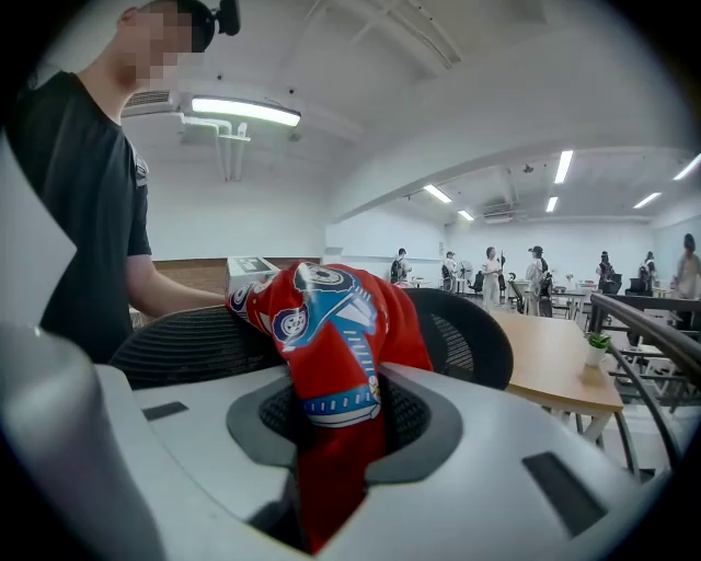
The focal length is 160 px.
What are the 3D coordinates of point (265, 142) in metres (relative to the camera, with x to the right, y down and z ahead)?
(-1.332, -2.164, 2.021)

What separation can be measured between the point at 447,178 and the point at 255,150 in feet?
9.551

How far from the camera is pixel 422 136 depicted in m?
1.427

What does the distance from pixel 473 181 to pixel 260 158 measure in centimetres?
492.9

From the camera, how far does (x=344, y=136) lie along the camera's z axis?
2.114m

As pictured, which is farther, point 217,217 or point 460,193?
point 460,193

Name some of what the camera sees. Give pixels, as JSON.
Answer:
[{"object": "printed garment", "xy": [329, 328]}]

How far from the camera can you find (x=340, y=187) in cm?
281.8

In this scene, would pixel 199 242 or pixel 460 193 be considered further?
pixel 460 193

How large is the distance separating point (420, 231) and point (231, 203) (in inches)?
198.75

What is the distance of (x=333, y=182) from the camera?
2.965 metres

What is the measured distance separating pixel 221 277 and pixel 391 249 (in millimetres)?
3958

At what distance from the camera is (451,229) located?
571.7 cm

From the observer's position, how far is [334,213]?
3.075 m

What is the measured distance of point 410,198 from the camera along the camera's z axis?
4.279 meters

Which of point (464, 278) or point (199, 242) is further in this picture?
point (464, 278)

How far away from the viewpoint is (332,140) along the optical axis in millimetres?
2335

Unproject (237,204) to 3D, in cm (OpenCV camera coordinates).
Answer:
(-196.3, -130.9, 242.5)
